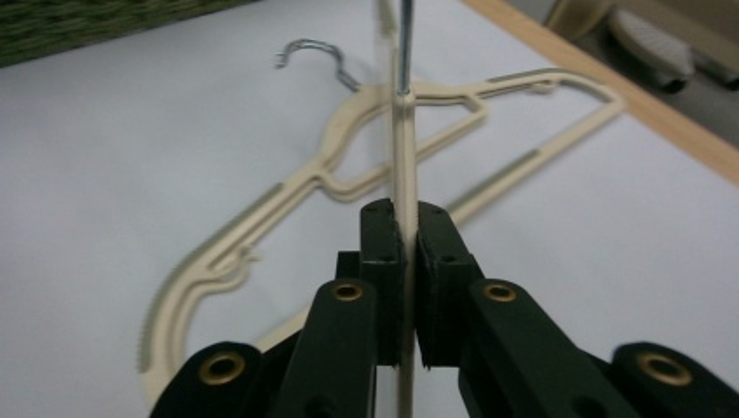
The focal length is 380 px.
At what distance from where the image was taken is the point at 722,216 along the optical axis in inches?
11.26

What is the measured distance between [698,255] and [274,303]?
0.286 metres

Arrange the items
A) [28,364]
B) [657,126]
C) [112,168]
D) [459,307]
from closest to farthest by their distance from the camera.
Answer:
[459,307] < [28,364] < [112,168] < [657,126]

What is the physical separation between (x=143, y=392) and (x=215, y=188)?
11.5 cm

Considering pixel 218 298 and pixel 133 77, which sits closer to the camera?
pixel 218 298

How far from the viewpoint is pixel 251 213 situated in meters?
0.221

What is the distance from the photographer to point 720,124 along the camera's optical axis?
4.656 ft

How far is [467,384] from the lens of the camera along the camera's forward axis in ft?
0.236

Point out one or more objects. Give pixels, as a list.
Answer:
- bar (401, 175)

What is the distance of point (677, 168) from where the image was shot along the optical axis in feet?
1.017

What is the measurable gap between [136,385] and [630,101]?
0.468 metres

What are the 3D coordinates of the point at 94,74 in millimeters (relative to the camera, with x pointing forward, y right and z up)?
(270, -197, 97)

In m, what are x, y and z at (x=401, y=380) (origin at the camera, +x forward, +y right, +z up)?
(0.092, 0.008, -0.042)

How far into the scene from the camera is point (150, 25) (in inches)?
11.92

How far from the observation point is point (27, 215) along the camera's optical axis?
20.5cm

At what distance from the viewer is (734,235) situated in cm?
27.7

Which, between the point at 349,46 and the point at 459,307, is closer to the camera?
the point at 459,307

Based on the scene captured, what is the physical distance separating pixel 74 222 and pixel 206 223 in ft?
0.228
